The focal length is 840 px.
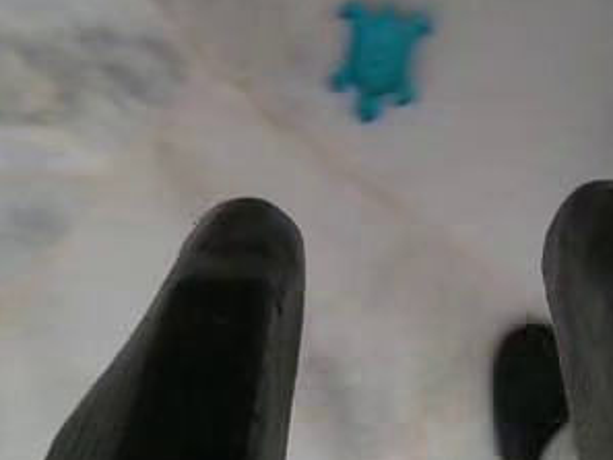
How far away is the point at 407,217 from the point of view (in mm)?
628

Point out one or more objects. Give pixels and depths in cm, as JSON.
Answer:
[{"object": "small blue scrap", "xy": [378, 56], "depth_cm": 61.1}]

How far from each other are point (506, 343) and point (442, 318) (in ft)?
0.166

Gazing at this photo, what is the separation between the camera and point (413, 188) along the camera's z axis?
627 millimetres

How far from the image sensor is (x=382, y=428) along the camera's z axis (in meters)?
0.632

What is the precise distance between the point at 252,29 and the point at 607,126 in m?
0.279

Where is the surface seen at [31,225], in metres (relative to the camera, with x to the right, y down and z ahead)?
(-0.211, -0.003, 0.666)

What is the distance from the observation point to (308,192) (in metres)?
0.637

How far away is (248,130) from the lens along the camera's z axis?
0.643 m

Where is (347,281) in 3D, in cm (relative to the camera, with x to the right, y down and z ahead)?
(3.2, 3.9, 63.4)

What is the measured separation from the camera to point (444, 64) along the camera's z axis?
0.623m

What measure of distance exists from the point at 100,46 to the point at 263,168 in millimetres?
160

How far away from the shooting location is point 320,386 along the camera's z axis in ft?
2.092

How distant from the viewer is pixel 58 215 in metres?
0.663

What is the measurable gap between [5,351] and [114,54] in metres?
0.244
